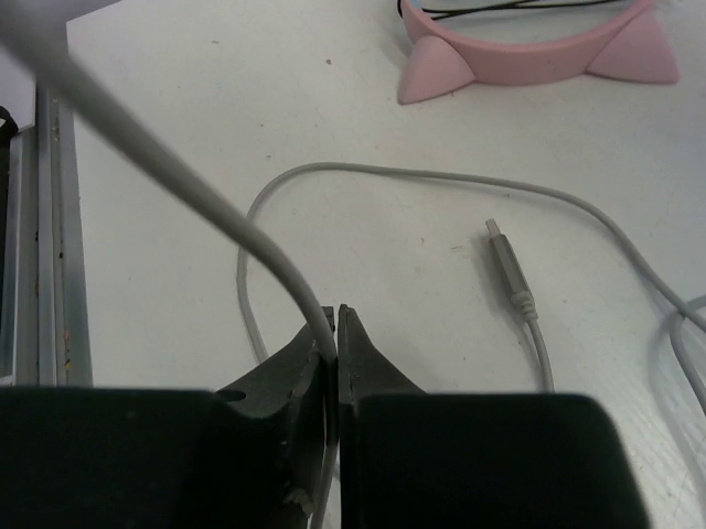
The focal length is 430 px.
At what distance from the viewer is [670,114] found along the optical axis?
25.3 cm

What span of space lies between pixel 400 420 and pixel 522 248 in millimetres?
210

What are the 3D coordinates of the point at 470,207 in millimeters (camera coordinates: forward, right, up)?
(242, 66, 36)

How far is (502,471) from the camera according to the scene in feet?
0.099

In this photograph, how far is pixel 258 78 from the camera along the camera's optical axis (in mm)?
342

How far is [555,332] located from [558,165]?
10.5 centimetres

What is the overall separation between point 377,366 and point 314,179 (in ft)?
0.655

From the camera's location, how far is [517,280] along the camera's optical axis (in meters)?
0.204

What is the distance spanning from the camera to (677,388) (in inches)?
6.97

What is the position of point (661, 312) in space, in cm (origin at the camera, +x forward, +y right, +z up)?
(19.4, 14.0, -1.9)

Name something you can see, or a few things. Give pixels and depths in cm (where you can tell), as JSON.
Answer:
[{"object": "plug", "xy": [510, 270], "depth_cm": 20.8}, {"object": "cable", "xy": [166, 165]}]

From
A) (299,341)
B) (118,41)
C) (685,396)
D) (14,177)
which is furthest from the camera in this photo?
(118,41)

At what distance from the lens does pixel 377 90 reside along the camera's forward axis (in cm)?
30.8

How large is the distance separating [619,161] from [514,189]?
61 mm

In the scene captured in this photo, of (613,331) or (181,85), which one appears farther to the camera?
(181,85)

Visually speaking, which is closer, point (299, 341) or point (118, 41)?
point (299, 341)

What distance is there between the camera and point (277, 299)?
232 mm

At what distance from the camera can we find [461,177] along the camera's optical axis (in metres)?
0.252
